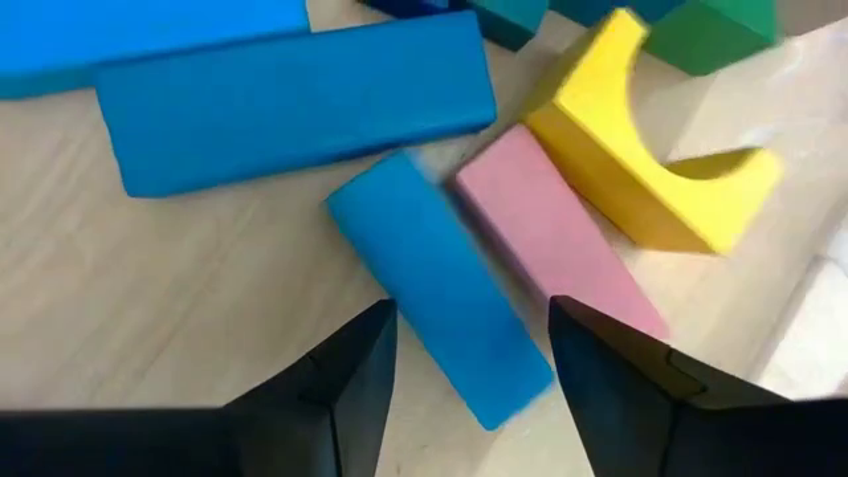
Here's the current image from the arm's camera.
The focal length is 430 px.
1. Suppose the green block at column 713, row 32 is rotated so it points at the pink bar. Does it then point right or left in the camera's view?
left
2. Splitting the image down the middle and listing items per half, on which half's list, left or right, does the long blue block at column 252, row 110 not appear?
right
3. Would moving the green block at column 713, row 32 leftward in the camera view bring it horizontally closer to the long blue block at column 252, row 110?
yes
